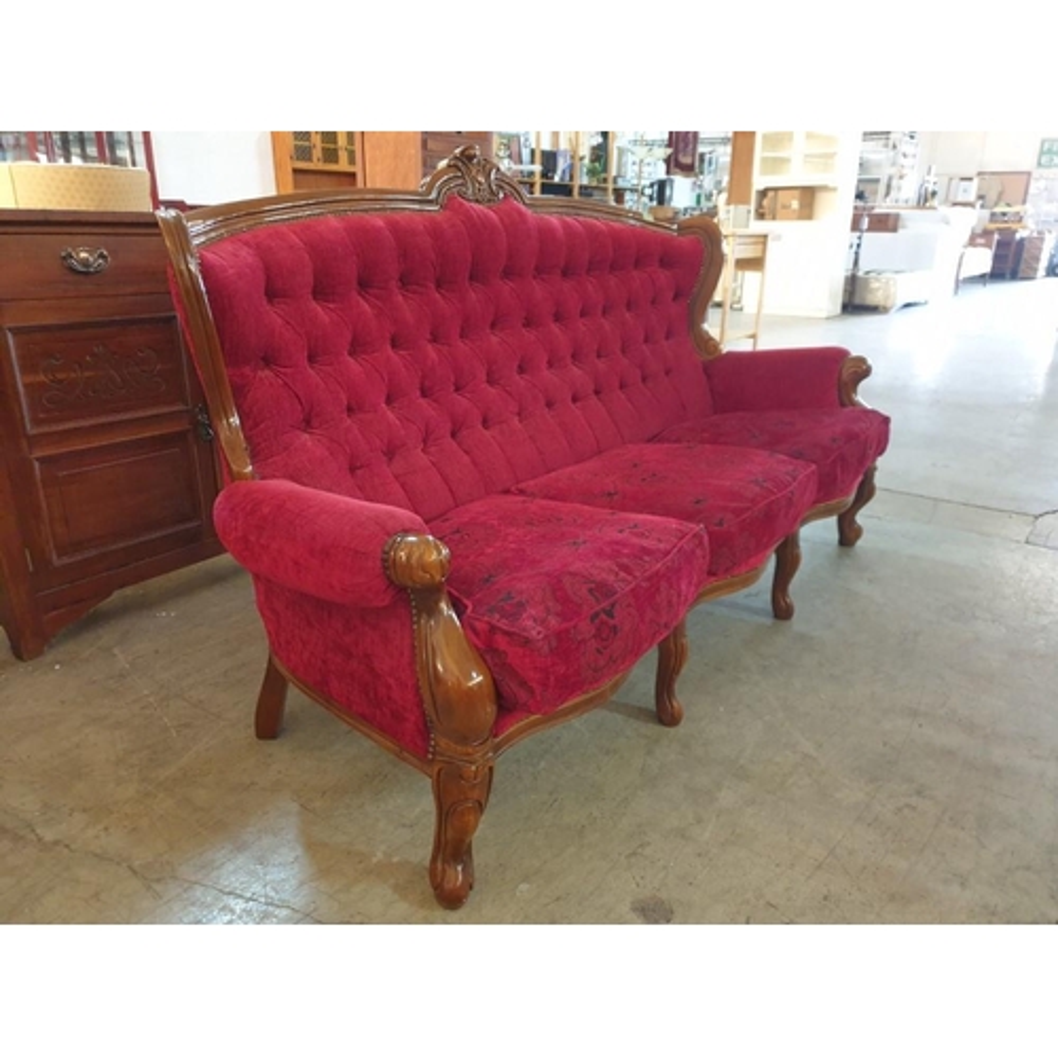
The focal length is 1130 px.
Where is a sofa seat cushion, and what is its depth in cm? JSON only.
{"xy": [697, 494], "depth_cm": 229.4}
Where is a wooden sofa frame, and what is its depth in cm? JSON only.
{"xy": [426, 555], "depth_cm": 164.8}
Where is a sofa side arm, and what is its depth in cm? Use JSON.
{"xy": [312, 540], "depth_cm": 171.8}
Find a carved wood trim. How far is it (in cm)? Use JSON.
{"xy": [206, 343], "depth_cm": 194.2}
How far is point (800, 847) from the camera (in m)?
1.926
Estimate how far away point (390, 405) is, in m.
2.251
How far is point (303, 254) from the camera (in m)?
2.068
